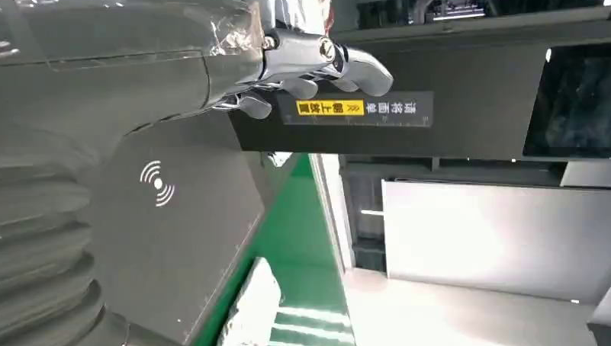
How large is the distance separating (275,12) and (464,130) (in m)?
0.305

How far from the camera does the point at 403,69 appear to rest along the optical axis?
35.9 centimetres

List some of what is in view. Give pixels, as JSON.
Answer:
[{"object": "plate", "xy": [182, 218]}]

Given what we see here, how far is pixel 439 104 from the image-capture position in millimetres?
371

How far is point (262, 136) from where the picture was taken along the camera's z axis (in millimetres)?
485

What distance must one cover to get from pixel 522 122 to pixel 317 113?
0.239 meters

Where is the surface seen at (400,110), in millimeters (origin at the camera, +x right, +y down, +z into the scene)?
(115, -76, 391)

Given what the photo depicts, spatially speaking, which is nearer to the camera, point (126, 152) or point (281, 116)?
point (126, 152)

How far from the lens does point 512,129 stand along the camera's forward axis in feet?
1.187

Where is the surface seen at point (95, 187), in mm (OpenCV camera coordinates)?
(-187, 13, 292)

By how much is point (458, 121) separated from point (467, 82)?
0.048 meters

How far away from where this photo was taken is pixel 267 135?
48.0cm

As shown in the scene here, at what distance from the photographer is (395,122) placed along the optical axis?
0.403 metres

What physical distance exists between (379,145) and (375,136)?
0.045 feet

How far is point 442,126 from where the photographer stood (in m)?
0.387

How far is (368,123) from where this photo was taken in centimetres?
41.6
